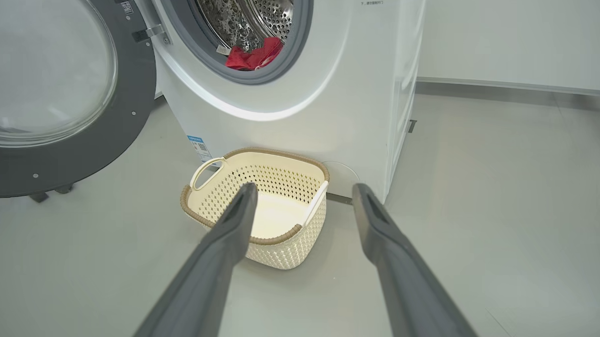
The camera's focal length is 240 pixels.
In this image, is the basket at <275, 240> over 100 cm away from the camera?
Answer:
No
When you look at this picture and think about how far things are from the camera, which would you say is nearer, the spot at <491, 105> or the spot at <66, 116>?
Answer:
The spot at <66, 116>
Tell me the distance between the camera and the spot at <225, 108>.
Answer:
60.0 cm
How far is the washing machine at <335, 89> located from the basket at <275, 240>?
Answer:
29.1 cm
